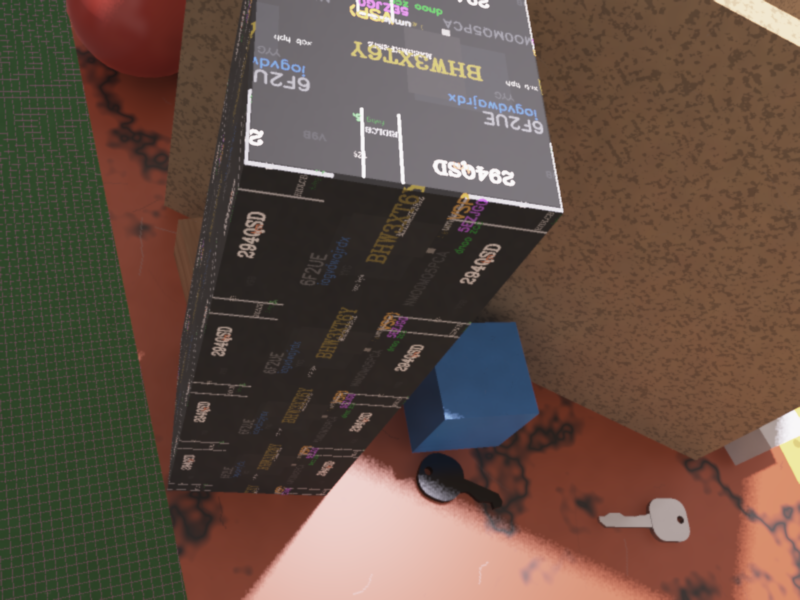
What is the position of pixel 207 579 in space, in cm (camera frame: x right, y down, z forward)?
(-7.6, 11.1, 32.2)

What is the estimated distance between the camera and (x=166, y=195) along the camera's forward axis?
39.0 centimetres

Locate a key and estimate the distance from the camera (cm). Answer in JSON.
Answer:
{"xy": [655, 520], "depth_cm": 39.3}

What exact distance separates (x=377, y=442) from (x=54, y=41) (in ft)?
3.971

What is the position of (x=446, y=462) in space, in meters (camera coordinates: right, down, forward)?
(0.021, 0.075, 0.374)

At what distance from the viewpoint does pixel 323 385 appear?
24.5 centimetres

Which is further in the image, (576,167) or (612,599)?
(612,599)

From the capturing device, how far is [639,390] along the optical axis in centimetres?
38.9

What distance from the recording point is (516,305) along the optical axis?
0.368 m

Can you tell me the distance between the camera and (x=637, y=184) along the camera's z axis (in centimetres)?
28.9

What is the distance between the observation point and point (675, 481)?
412mm

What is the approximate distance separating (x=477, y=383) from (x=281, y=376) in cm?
13.3

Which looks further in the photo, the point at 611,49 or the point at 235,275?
the point at 611,49

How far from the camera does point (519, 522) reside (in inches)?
14.75

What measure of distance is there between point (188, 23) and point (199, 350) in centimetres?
14.0

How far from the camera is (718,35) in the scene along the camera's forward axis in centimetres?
23.5

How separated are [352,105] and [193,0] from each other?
0.154 meters

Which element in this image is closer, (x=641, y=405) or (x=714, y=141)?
(x=714, y=141)
